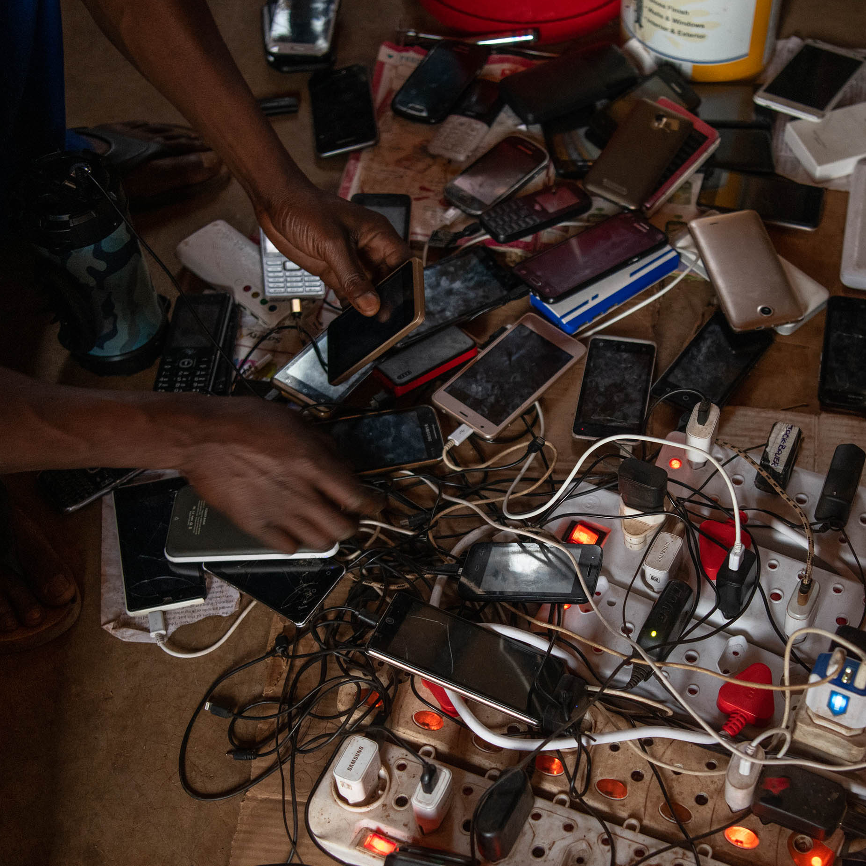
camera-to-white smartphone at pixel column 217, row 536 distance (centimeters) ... 91.8
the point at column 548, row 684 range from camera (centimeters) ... 82.2
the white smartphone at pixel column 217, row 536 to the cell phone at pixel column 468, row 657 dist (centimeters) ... 23.3
